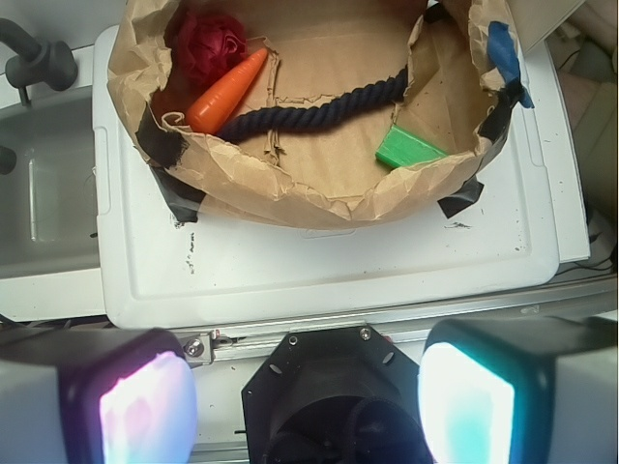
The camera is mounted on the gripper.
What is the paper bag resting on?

A white plastic lid or surface

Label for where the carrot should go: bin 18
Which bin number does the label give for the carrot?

The label gives bin 18 for the carrot.

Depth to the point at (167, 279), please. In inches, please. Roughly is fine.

Measured from the camera, the point at (167, 279) is 11 inches away.

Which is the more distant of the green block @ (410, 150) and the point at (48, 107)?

Given the green block @ (410, 150) and the point at (48, 107), the farther one from the lens is the point at (48, 107).

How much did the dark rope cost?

The photo can't show that

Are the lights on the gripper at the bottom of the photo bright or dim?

They are very bright, with glowing white areas tinted pink and cyan.

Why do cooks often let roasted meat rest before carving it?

Resting helps the meat keep more of its juices when it is cut.

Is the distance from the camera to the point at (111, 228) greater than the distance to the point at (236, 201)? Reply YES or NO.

YES

